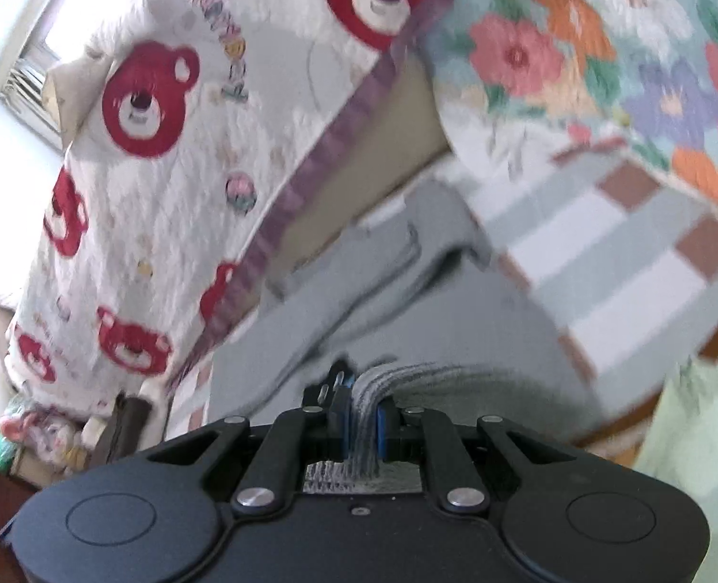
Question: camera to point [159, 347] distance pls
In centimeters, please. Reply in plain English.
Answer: 76.8 cm.

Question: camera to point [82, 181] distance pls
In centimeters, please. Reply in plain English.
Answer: 55.1 cm.

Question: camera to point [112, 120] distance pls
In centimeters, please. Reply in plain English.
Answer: 49.9 cm.

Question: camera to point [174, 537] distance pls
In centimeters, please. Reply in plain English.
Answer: 3.7 cm.

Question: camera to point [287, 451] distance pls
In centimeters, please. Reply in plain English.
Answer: 6.9 cm.

